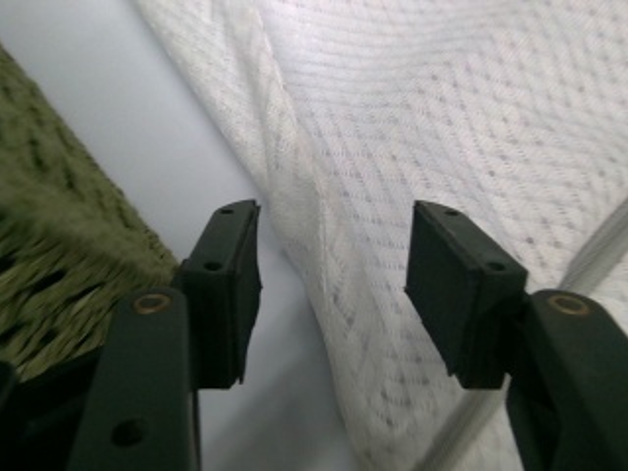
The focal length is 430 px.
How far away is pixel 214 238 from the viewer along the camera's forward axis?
0.281ft

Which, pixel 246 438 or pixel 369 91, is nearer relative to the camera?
pixel 246 438

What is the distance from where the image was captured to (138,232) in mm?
121

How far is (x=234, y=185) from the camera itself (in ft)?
0.471

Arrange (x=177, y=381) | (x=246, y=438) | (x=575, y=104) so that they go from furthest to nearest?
(x=575, y=104)
(x=246, y=438)
(x=177, y=381)

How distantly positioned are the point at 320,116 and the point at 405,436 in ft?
0.342

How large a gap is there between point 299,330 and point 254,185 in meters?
0.050

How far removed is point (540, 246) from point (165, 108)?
135 millimetres

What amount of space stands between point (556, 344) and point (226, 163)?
0.373 feet

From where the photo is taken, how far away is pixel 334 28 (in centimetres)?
16.3

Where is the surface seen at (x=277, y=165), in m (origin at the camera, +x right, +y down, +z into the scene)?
(-0.011, -0.021, 0.129)

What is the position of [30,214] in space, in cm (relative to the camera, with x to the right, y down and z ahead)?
(-4.1, -0.3, 6.1)

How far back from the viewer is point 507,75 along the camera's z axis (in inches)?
5.98

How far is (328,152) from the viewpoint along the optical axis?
146 mm

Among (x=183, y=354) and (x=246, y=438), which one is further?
(x=246, y=438)

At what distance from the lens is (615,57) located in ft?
0.498

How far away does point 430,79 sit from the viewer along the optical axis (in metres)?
0.154

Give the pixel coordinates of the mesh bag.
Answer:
(481,118)
